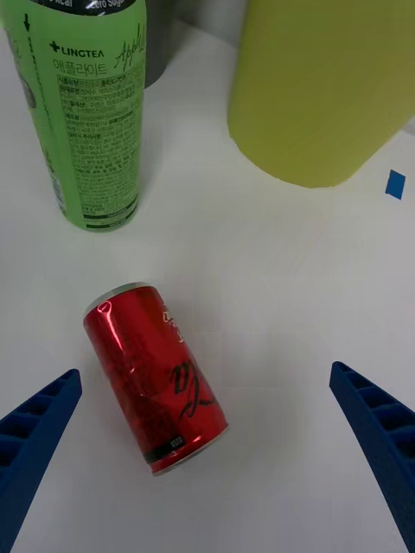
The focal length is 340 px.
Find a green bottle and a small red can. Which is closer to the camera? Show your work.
Green bottle: at (86, 104), depth ≈ 16.5 cm
Small red can: at (156, 378), depth ≈ 18.9 cm
Compare the depths: 16.5 < 18.9
Closer to the camera: green bottle
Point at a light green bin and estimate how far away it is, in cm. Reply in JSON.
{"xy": [319, 85], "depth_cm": 24.4}
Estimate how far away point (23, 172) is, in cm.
28.3
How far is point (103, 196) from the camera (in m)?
0.233
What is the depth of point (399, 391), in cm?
27.2
